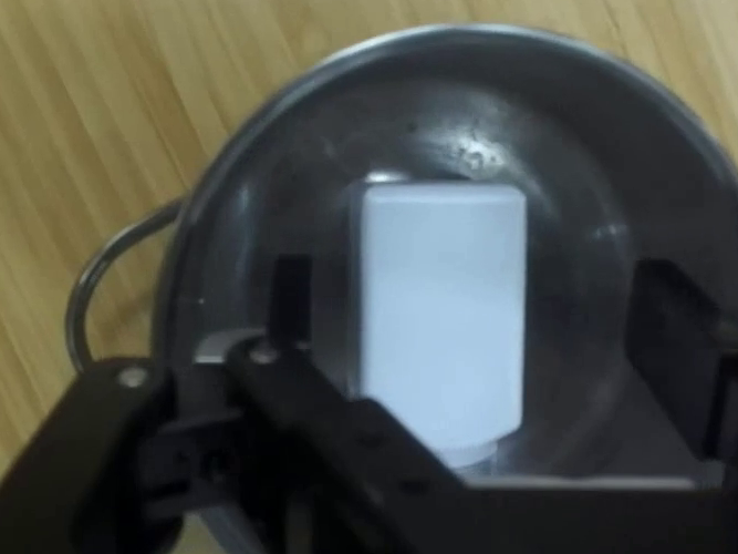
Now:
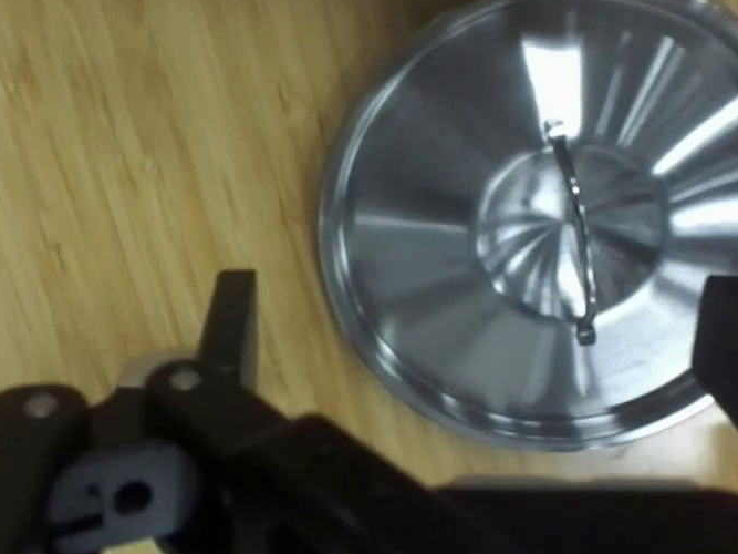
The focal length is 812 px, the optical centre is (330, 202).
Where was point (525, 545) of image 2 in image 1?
on the gripper
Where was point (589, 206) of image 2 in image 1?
out of view
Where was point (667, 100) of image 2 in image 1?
out of view
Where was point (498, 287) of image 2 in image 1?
out of view
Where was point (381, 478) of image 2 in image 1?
on the gripper
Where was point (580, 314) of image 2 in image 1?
out of view
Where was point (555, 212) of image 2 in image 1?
out of view
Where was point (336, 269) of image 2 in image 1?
out of view
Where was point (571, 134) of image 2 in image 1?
out of view
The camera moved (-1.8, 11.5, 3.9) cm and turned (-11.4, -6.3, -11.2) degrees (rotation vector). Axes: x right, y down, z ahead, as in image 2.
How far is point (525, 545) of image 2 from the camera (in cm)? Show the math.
In image 1: it moves with the camera, so can't triangulate
Depth by eye ≈ 8.0 cm
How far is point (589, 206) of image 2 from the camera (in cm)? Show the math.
In image 1: out of view, so can't triangulate
Depth by eye ≈ 19.9 cm
